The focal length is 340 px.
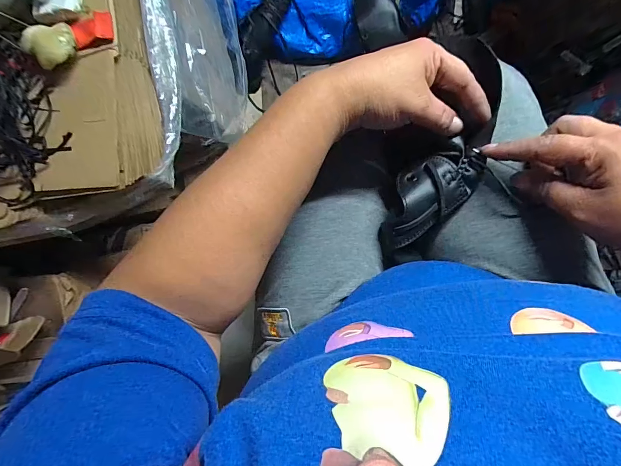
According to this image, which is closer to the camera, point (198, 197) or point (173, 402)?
point (173, 402)

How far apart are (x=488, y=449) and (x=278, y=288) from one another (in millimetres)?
223

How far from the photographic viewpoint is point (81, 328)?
0.18m

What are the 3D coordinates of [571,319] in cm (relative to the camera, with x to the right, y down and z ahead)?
(13.8, 4.6, 17.8)

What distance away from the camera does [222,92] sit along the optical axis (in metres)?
0.51

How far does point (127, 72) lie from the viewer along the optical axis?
12.72 inches

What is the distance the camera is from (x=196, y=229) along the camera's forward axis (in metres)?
0.21

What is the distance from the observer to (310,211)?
0.31m

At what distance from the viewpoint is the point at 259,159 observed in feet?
0.70

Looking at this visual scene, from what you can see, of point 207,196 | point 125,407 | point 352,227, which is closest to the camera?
point 125,407

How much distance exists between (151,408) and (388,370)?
0.362 ft

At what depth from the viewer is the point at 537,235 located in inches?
11.00

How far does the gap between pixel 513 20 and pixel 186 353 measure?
2.590 ft

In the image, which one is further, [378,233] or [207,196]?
[378,233]

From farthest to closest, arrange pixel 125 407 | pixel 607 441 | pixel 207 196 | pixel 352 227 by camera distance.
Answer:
1. pixel 352 227
2. pixel 207 196
3. pixel 125 407
4. pixel 607 441

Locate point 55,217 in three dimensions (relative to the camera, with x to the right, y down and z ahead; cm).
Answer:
(-25.2, -1.5, 33.3)

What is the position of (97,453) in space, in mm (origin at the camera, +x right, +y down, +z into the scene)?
(-85, 88, 135)

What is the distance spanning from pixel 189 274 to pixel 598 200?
10.65 inches

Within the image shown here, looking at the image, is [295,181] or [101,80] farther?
[101,80]

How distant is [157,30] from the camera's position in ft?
1.11

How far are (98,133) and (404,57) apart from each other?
10.79 inches

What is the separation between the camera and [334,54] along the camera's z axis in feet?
2.37

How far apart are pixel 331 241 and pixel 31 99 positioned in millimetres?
306
